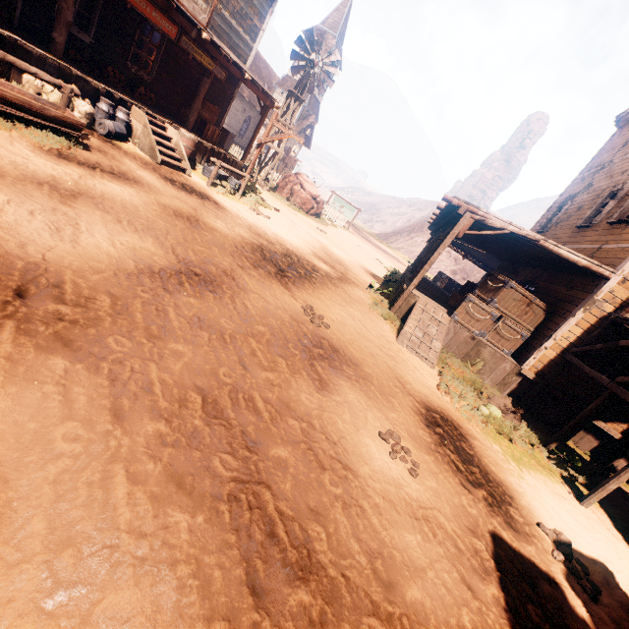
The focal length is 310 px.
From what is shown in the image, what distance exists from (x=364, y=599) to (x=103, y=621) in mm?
1534

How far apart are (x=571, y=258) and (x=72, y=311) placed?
10278mm

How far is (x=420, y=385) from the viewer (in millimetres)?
6012

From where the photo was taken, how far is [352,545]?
7.69 ft

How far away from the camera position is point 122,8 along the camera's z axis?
9.22 meters

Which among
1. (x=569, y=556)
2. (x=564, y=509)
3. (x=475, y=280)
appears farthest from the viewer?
(x=475, y=280)

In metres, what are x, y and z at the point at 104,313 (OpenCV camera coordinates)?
(-1.95, -0.01, 2.92)

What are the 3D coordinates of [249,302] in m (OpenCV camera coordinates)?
(-1.00, -0.19, 4.82)

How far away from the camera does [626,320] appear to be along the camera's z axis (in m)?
7.41

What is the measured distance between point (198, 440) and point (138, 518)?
65 centimetres

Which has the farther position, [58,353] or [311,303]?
[311,303]

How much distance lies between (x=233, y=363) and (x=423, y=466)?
8.41ft

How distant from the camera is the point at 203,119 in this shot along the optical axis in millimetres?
12766

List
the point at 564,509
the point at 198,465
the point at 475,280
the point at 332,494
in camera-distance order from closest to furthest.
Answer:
the point at 198,465 < the point at 332,494 < the point at 564,509 < the point at 475,280

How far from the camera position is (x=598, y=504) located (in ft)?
19.8

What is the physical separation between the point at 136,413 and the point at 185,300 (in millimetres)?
1860

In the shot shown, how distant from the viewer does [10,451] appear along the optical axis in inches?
65.9

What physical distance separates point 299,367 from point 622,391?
6663 mm

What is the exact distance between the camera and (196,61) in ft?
38.2

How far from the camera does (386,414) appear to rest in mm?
4359

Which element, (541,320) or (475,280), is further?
(475,280)

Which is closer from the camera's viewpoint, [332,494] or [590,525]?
[332,494]

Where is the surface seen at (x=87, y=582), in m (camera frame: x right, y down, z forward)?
(-1.03, 1.22, 1.44)
